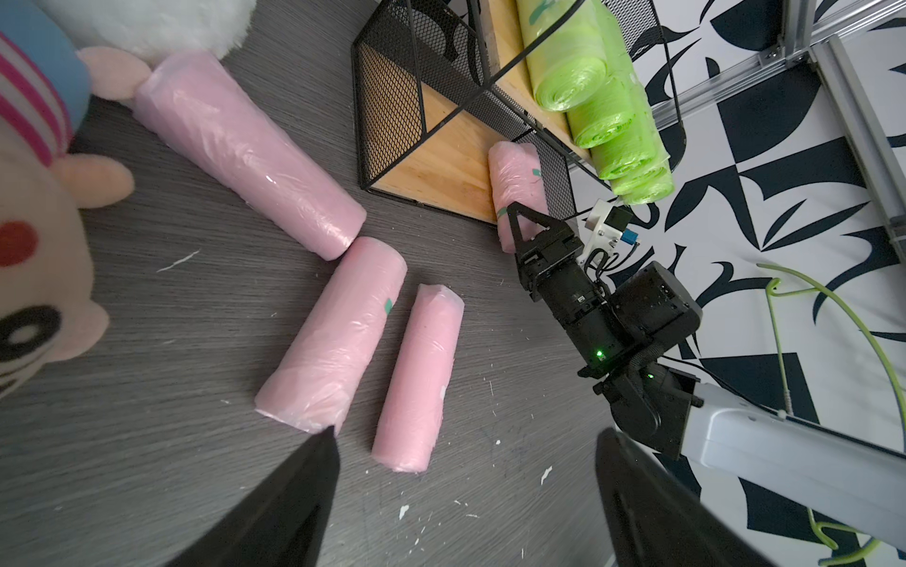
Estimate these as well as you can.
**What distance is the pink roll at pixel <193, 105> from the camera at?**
17.6 cm

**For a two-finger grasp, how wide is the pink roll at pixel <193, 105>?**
4.8 cm

